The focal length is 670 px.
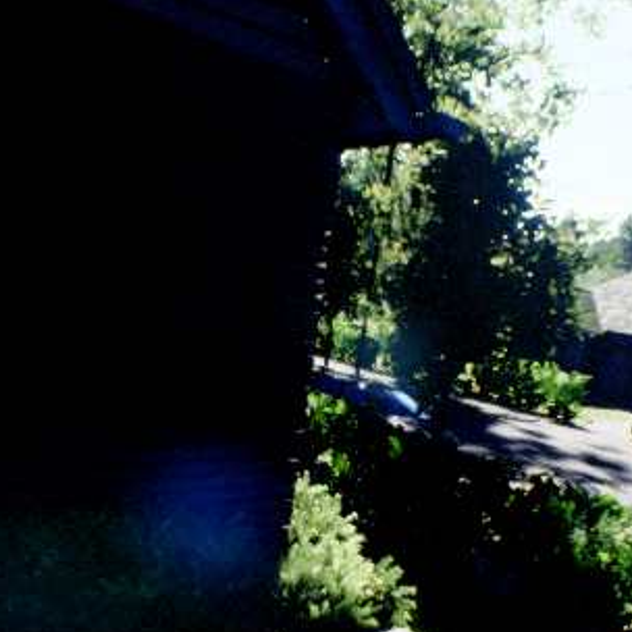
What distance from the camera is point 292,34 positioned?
4.80 meters

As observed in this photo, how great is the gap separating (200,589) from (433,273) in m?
8.14

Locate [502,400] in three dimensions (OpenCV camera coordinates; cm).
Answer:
(747, 355, 2662)

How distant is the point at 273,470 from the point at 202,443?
0.70 meters

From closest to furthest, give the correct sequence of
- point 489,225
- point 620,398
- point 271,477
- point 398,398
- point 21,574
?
point 21,574 < point 271,477 < point 489,225 < point 398,398 < point 620,398

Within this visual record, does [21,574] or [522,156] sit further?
[522,156]

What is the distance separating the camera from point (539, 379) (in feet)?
83.0

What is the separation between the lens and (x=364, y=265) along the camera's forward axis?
30.2 m

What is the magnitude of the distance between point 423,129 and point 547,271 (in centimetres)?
717

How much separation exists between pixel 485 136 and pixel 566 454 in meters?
10.8

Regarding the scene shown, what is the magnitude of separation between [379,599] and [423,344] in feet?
24.6

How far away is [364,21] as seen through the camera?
14.8ft

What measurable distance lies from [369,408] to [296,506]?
8387mm

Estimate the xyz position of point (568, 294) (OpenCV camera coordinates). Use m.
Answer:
(4.62, -0.30, 12.50)

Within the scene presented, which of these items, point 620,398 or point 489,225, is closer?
point 489,225

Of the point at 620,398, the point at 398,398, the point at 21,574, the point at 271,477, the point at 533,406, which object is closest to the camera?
the point at 21,574

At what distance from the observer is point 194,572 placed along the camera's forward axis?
13.0ft

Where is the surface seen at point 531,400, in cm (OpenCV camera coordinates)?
(820, 337, 2530)

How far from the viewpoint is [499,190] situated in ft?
40.3

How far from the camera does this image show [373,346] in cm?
3290

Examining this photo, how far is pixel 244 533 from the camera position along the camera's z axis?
14.4 feet

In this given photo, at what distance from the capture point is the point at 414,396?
25.7 m

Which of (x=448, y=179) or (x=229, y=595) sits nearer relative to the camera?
(x=229, y=595)
